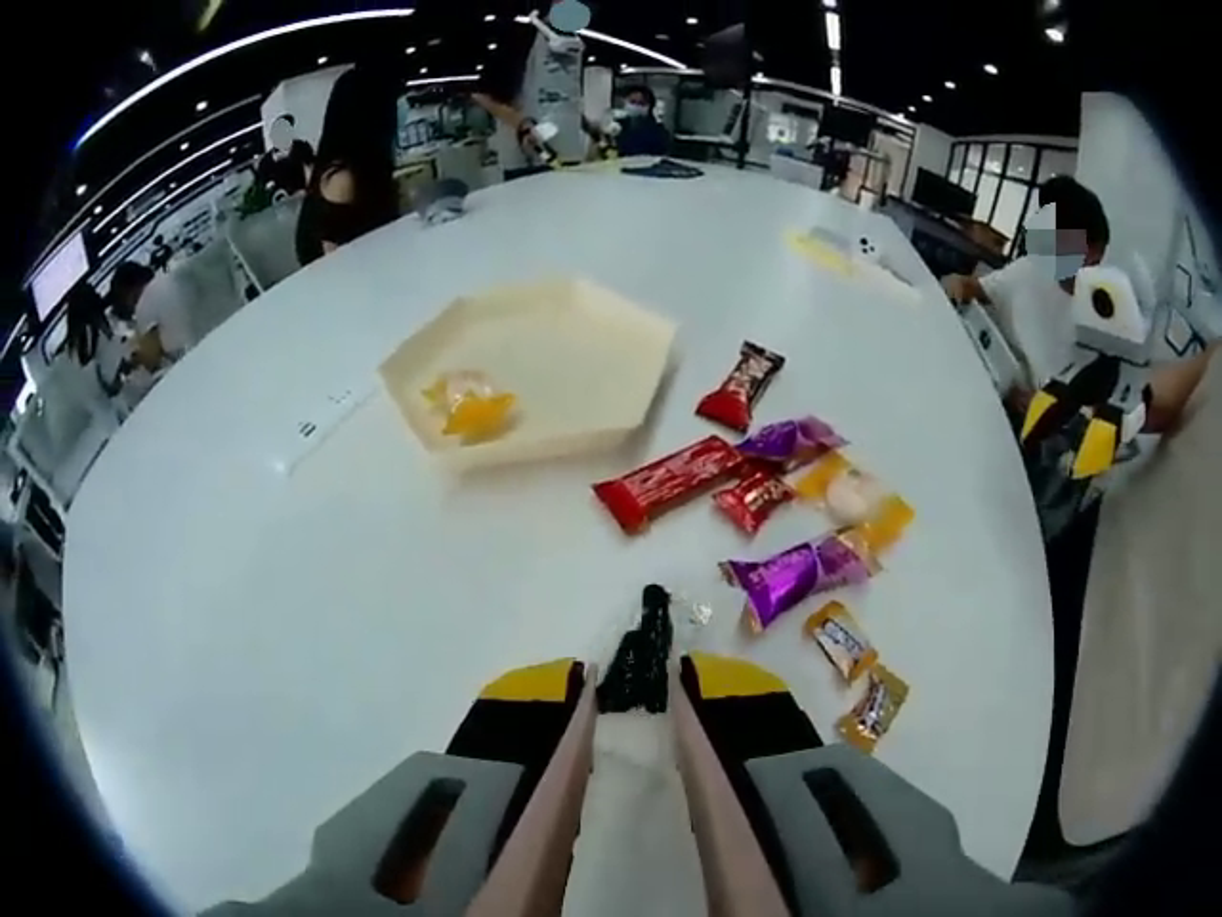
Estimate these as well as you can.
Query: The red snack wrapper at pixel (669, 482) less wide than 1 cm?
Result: No.
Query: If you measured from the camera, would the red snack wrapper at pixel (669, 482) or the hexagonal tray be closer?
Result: The red snack wrapper.
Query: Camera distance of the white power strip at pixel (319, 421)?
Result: 21.5 cm.
